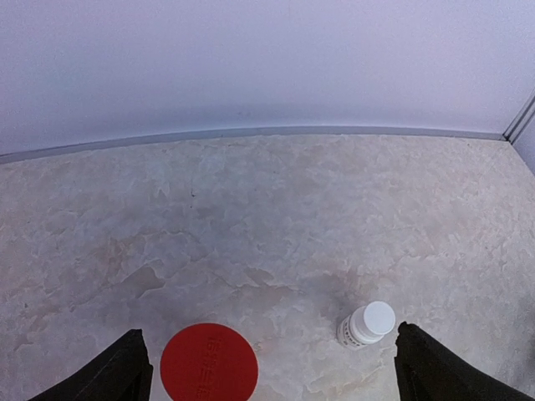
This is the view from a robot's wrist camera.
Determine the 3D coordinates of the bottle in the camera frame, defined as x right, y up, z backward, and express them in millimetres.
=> (80, -92, -205)
